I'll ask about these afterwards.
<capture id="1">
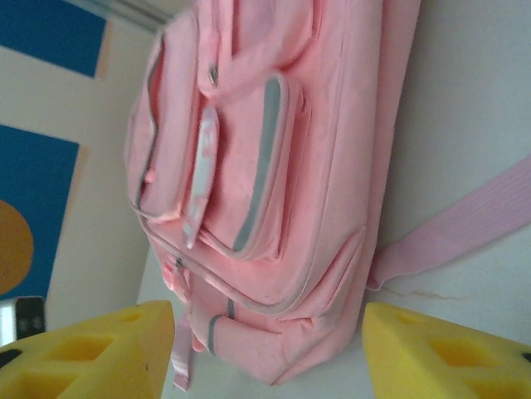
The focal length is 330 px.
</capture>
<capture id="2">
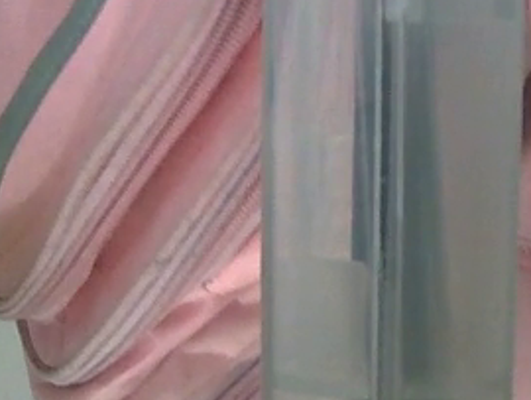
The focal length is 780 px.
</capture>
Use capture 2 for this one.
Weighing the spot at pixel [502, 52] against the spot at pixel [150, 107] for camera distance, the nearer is the spot at pixel [502, 52].
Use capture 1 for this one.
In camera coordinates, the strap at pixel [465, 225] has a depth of 16.5 centimeters.
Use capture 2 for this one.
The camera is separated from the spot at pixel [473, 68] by 6.0 centimeters.
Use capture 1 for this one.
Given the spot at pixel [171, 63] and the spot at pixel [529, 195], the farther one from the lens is the spot at pixel [171, 63].
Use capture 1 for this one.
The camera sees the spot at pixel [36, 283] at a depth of 52.3 centimeters.
